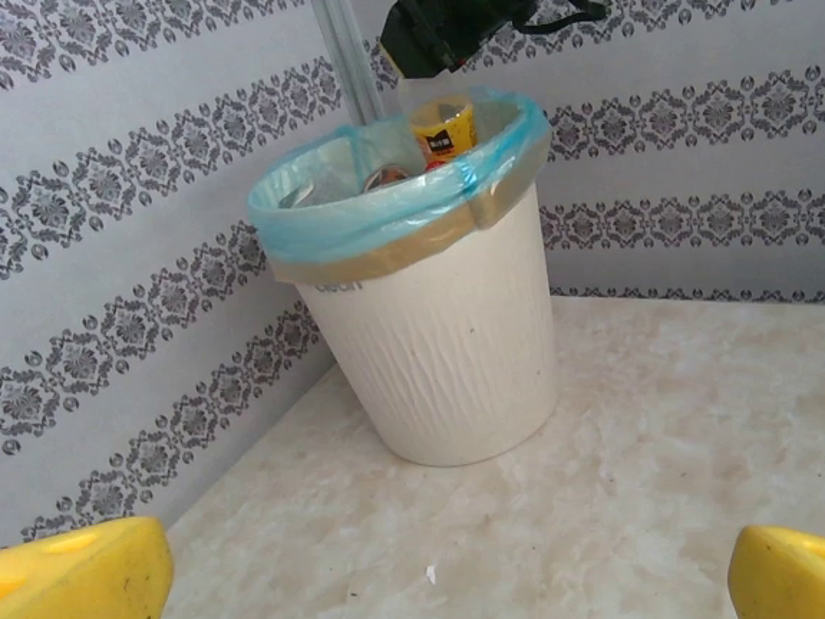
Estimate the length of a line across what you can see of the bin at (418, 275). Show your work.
Actual size ~ 38.2 cm
Opposite edges: (386, 121), (480, 460)
Size in pixels = sqrt((480 - 386)**2 + (460 - 121)**2) = 352 px
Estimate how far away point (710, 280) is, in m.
0.75
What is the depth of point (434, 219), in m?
0.42
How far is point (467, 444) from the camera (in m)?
0.56
